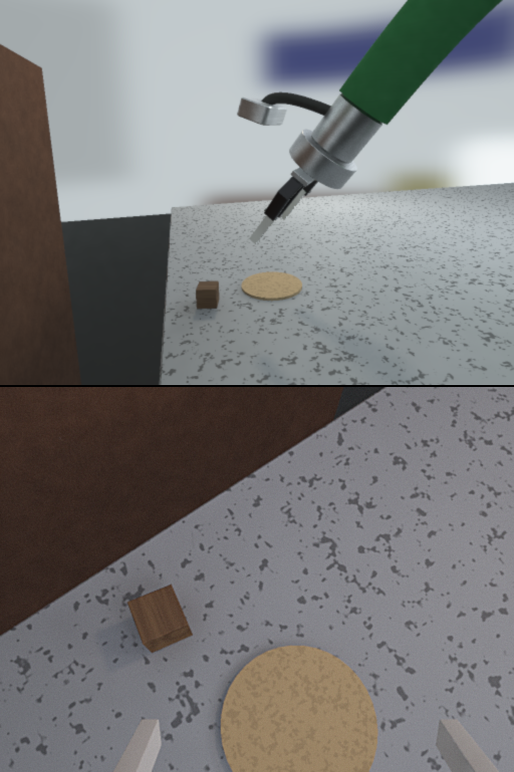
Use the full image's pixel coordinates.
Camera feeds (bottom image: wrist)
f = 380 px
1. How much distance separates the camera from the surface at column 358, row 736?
Roughly 22.2cm.
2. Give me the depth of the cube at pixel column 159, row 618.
The camera is 21.8cm from the cube at pixel column 159, row 618.
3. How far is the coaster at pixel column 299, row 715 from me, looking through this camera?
Somewhere near 22.5cm.
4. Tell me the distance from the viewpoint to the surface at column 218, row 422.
79.5cm or so.
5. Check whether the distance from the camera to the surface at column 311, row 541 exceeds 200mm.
yes
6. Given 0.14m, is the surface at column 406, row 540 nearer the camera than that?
no
